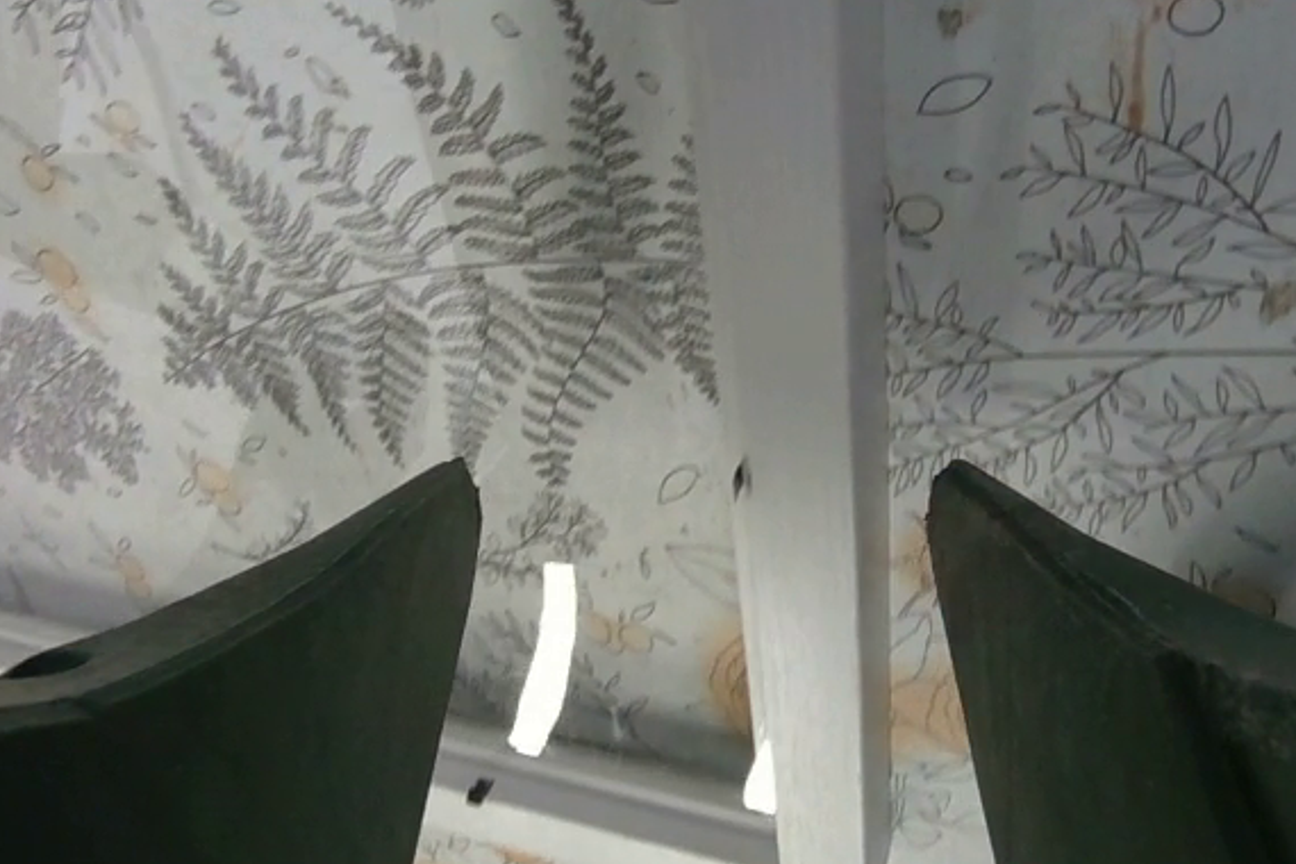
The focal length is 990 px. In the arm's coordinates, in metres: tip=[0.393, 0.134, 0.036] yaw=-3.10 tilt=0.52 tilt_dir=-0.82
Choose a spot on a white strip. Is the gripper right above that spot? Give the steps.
White strip: pixel (544, 687)
Going straight down, the gripper lands at: (714, 461)
Error right in the image ≈ -0.054 m
Error up in the image ≈ -0.094 m
Image right, in the arm's axes = (cos(yaw), sin(yaw)) = (cos(-3.10), sin(-3.10)) = (-0.999, -0.042)
Image up, in the arm's axes = (-sin(yaw), cos(yaw)) = (0.042, -0.999)
Move = error right * image right + error up * image up = -0.054 * (-0.999, -0.042) + (-0.094) * (0.042, -0.999) = (0.050, 0.096) m
Goal = tip + move = (0.393, 0.134) + (0.050, 0.096) = (0.443, 0.230) m
Distance to move = sqrt(0.050^2 + 0.096^2) = 0.108 m
Lined up (within 0.02 m)? 0.108 >= 0.02, so no
